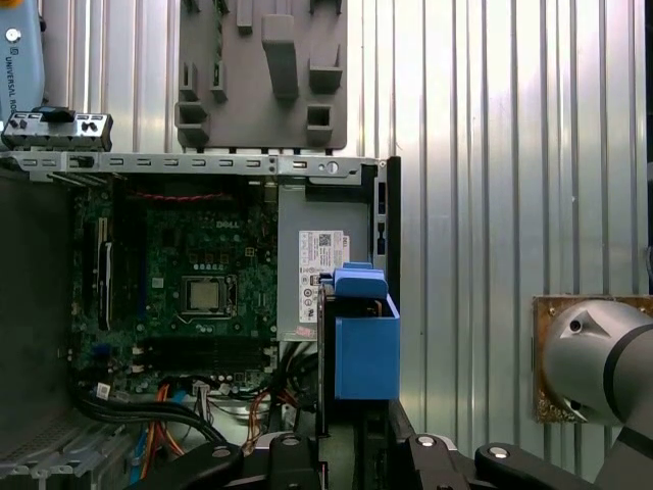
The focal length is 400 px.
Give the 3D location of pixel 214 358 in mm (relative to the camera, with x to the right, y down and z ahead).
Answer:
(-131, 127, 469)

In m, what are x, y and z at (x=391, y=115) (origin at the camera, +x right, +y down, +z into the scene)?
(0.081, -0.169, 0.508)

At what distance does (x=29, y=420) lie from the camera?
396mm

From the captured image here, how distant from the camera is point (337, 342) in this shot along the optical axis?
0.121 meters

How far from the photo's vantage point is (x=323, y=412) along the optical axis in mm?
129

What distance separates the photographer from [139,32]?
49.6 centimetres

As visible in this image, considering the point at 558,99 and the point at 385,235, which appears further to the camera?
the point at 558,99

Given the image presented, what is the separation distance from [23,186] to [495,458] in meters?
0.453

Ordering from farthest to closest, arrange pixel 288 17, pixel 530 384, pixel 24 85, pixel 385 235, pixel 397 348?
pixel 530 384 → pixel 24 85 → pixel 288 17 → pixel 385 235 → pixel 397 348

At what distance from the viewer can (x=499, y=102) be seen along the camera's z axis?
0.516 m

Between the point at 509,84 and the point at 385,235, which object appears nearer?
the point at 385,235

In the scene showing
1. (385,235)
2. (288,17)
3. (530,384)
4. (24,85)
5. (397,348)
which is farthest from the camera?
(530,384)

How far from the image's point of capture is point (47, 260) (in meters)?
0.424

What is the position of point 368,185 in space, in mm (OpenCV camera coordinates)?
(35, -54, 334)

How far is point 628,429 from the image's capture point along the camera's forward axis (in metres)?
0.404

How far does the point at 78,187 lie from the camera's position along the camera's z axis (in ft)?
1.540

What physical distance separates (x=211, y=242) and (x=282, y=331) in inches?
7.31

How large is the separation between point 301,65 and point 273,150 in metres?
0.110

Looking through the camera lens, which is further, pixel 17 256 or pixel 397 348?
pixel 17 256

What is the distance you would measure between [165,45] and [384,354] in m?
0.520

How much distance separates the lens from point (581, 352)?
44.6 cm

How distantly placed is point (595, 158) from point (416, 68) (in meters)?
0.260

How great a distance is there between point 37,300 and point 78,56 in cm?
30.2
